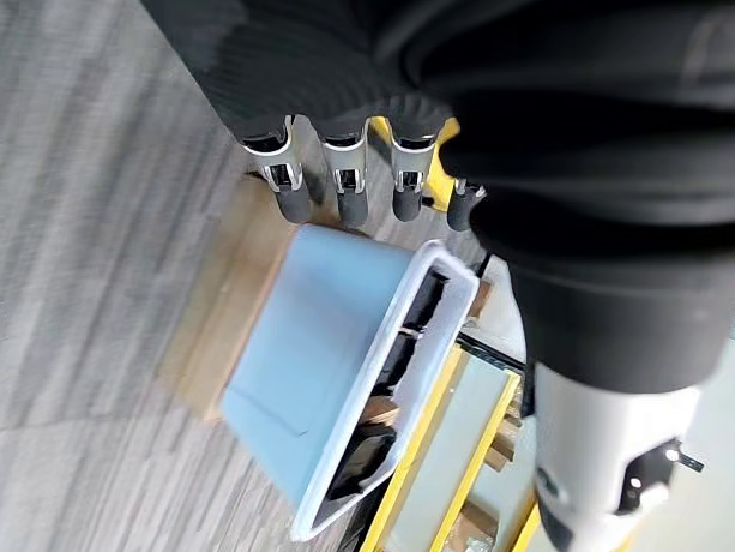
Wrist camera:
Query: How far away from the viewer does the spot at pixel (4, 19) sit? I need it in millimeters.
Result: 363 mm or so.
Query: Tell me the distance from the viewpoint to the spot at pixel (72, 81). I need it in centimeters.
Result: 42.4 cm from the camera.
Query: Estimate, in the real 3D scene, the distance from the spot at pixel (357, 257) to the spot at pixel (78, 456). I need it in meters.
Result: 0.559 m or so.
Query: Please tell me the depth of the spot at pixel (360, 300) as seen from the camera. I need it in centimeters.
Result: 50.3 cm from the camera.
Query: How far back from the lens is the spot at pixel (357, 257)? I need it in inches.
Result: That's 20.9 in.
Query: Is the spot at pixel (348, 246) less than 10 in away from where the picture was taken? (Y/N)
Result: N
